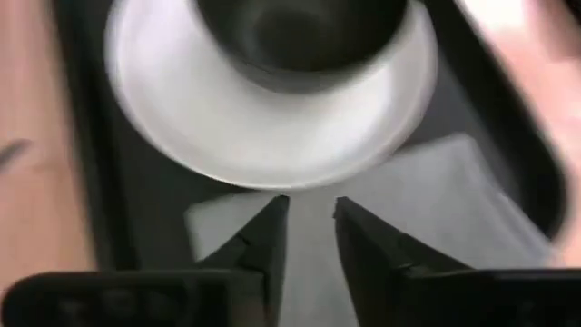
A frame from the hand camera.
the tray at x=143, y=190 depth (m) = 0.228
depth of the light grey napkin at x=430, y=191 (m) = 0.229
the light grey napkin at x=430, y=191 L/R of the jaws = right
the tray L/R of the jaws = left
